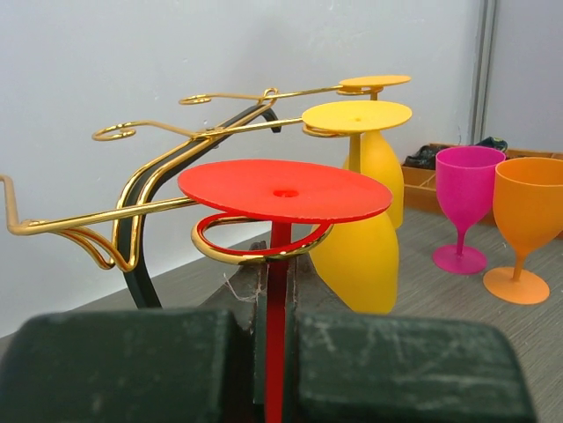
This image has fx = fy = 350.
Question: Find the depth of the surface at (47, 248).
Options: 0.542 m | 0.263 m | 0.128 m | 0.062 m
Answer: 0.542 m

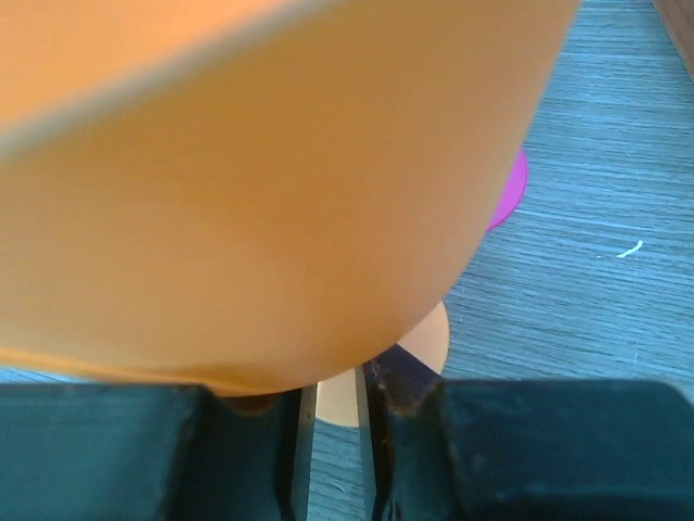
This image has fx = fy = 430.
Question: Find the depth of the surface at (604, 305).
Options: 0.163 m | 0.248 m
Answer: 0.163 m

